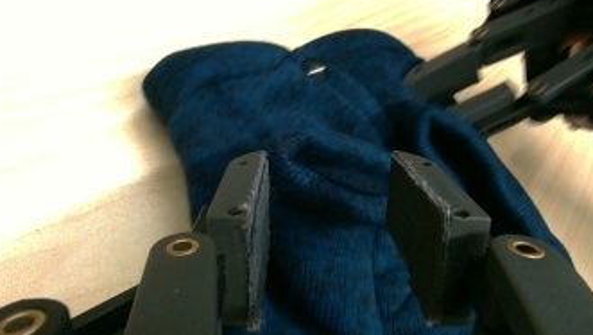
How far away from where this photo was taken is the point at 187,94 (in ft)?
0.453

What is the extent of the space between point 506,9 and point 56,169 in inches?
8.69

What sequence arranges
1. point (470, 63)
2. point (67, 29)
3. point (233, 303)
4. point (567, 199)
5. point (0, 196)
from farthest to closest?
1. point (567, 199)
2. point (470, 63)
3. point (67, 29)
4. point (0, 196)
5. point (233, 303)

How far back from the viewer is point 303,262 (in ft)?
0.356

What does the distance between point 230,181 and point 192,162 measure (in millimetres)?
43

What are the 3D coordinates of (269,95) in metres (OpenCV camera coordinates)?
(-0.011, -0.029, 0.154)

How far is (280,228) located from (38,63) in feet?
0.359

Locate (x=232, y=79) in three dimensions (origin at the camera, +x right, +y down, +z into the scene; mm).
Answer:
(-25, -35, 152)

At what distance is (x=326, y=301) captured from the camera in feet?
0.342

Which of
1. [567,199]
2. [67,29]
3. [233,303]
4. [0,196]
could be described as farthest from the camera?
[567,199]

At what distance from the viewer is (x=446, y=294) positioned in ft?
0.246

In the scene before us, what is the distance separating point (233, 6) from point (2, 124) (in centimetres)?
12.2

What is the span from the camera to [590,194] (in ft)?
1.001

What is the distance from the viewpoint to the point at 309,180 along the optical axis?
0.388ft

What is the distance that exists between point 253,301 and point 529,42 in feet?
0.649

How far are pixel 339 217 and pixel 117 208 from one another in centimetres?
7.5

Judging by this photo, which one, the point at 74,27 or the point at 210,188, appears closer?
the point at 210,188

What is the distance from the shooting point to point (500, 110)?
171 mm

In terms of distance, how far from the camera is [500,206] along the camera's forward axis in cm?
15.4

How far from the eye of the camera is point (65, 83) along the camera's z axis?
142 millimetres

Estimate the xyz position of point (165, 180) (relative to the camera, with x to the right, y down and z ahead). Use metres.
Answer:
(-0.049, 0.005, 0.145)

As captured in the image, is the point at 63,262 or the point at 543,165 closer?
the point at 63,262

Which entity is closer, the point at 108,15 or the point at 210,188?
the point at 210,188
